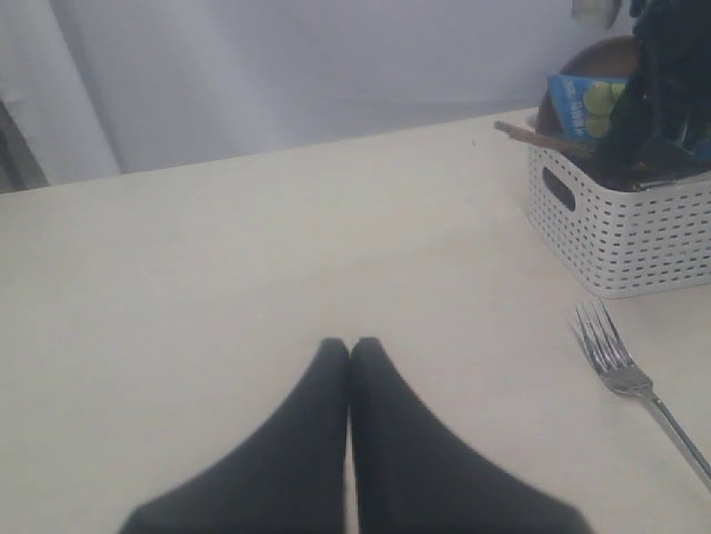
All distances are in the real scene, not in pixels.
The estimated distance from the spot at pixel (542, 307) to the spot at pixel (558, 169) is 10.1 cm.
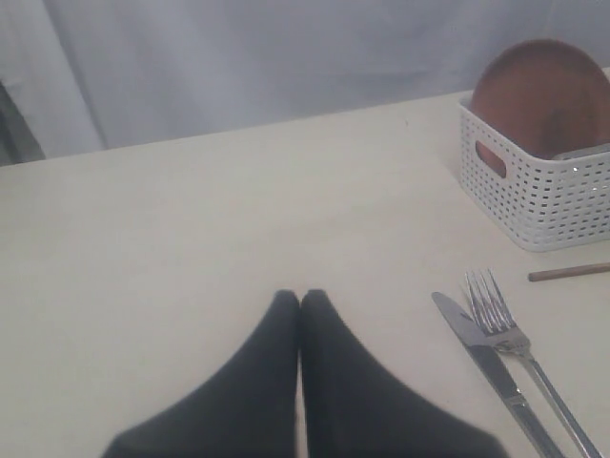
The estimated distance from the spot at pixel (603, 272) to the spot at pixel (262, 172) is 35.9 cm.
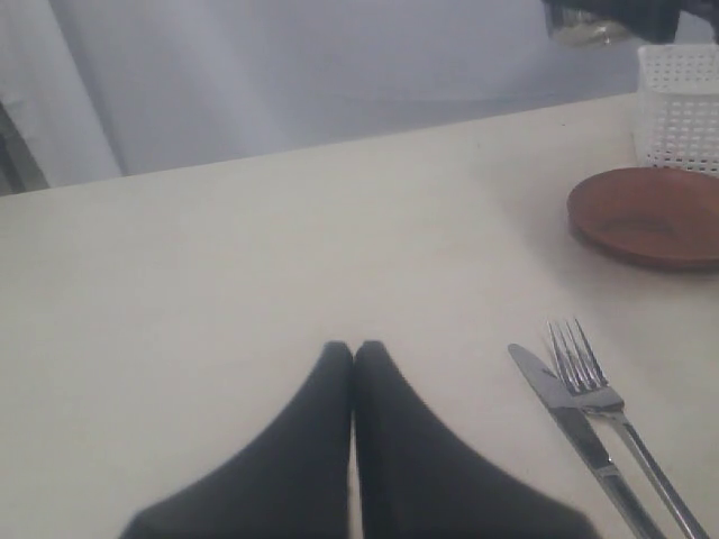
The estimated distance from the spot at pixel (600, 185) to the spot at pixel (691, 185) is 7.2 cm.
